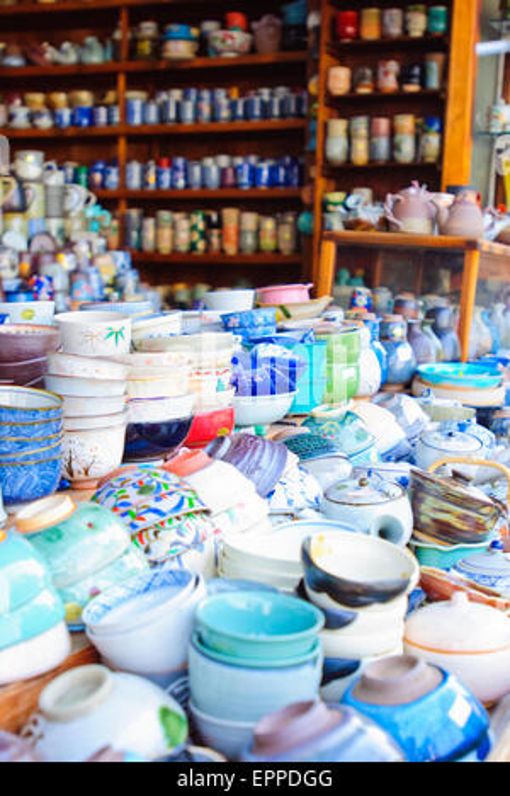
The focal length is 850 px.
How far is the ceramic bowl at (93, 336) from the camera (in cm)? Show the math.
Opposite edges: (58, 334), (131, 334)
Physical size ≈ 11.0 cm
Size in the image = 131 - 58 = 73 px
Distance = focal length * physical size / size in the image = 850 * 11.0 / 73 = 128.1 cm
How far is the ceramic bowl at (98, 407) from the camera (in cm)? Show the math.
Opposite edges: (62, 407), (126, 406)
Physical size ≈ 8.6 cm
Size in the image = sqrt((126 - 62)^2 + (407 - 406)^2) = 64 px
Distance = focal length * physical size / size in the image = 850 * 8.6 / 64 = 114.2 cm
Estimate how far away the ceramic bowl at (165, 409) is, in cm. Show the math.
Opposite edges: (126, 412), (194, 407)
Physical size ≈ 10.0 cm
Size in the image = sqrt((194 - 126)^2 + (412 - 407)^2) = 68 px
Distance = focal length * physical size / size in the image = 850 * 10.0 / 68 = 125.0 cm
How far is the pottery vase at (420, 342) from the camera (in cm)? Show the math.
Opposite edges: (414, 319), (429, 362)
Physical size ≈ 13.1 cm
Size in the image = sqrt((429 - 414)^2 + (362 - 319)^2) = 46 px
Distance = focal length * physical size / size in the image = 850 * 13.1 / 46 = 242.1 cm
